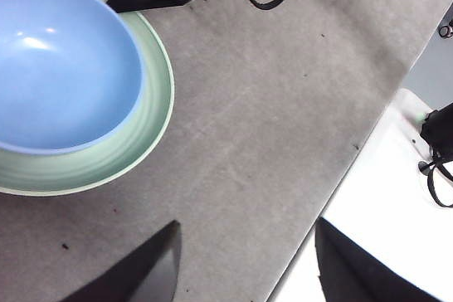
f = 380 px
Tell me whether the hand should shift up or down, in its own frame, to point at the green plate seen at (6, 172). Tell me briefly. Go down.
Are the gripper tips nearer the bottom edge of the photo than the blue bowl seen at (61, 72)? Yes.
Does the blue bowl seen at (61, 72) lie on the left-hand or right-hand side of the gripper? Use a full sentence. With the gripper as reference, the blue bowl seen at (61, 72) sits to the left.
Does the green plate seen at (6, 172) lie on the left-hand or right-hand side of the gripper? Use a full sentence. With the gripper as reference, the green plate seen at (6, 172) sits to the left.
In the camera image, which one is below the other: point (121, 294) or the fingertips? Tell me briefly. In the camera image, point (121, 294) is below the fingertips.
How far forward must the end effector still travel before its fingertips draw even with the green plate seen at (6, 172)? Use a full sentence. The axial distance from the jaws to the green plate seen at (6, 172) is 124 millimetres.
